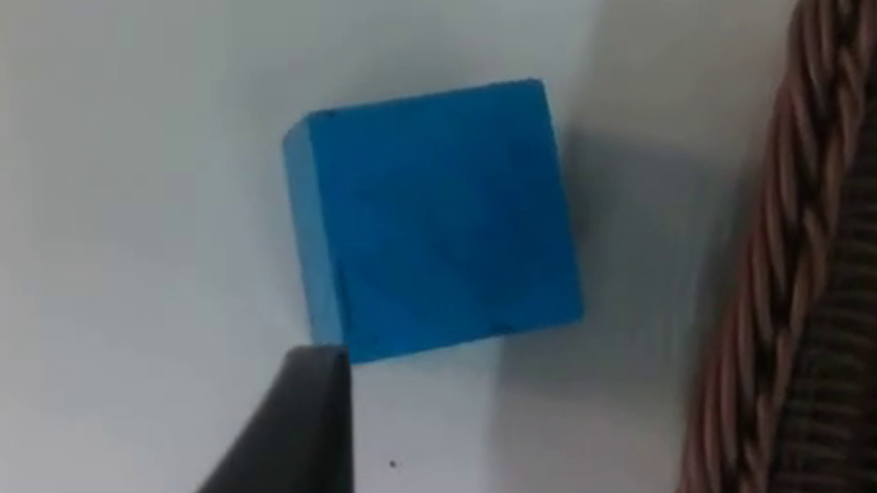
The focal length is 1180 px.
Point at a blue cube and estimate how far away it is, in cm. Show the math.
Position in the image: (433, 221)
Edge pixels: (410, 97), (451, 345)
Apparent size = sqrt((451 - 410)**2 + (345 - 97)**2) = 251 px
Physical size ~ 4.8 cm
Distance = focal length * physical size / apparent size = 1180 * 4.8 / 251 = 22.6 cm
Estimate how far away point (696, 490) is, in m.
0.218
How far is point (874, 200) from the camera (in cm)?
28.6
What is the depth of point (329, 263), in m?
0.226
